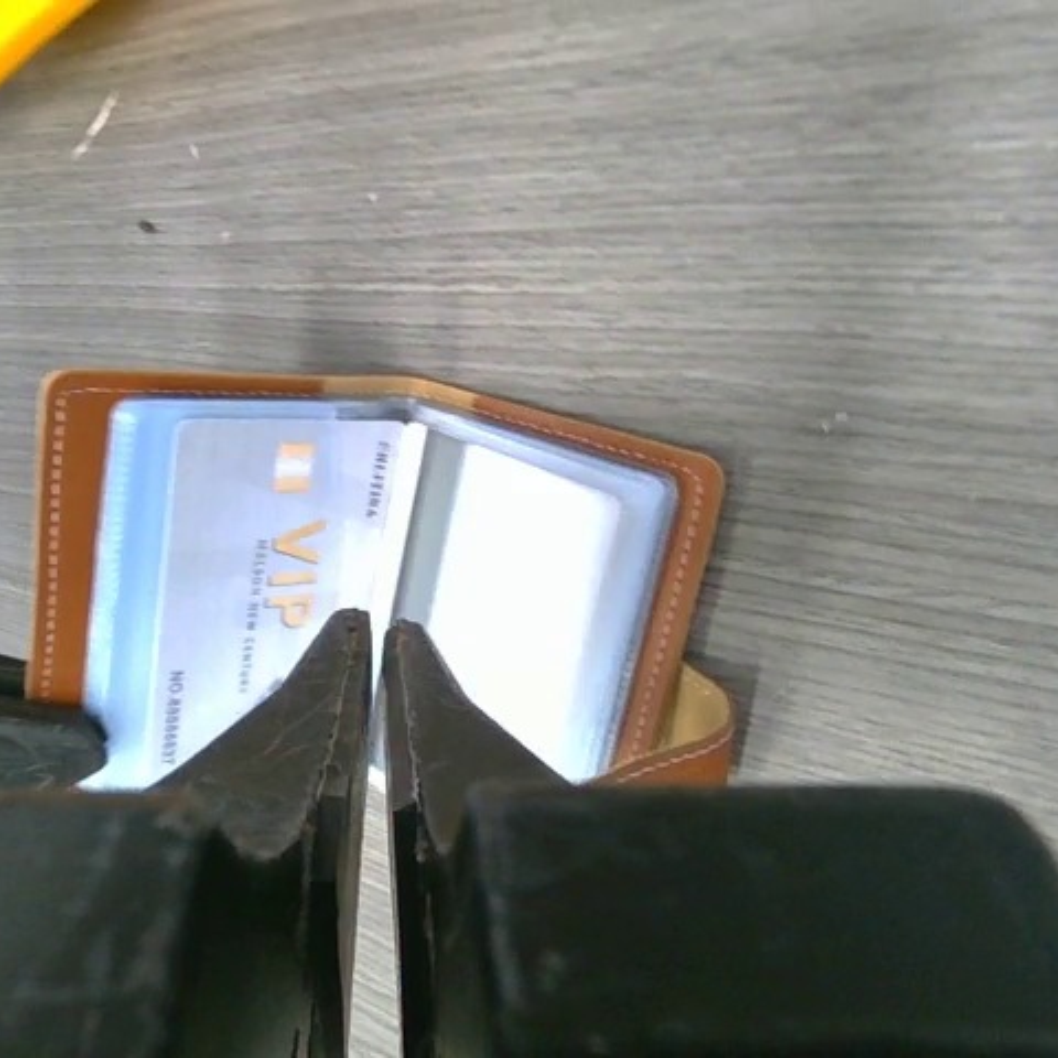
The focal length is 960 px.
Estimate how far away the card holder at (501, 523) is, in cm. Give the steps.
Real size ≈ 12.9 cm
Edges: (40, 578), (697, 578)
Size in the image = 697 - 40 = 657 px
Depth = focal length × real size / size in the image = 960 × 12.9 / 657 = 18.8 cm
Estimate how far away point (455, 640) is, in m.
0.214
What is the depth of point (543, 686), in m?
0.201
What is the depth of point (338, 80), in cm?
22.3
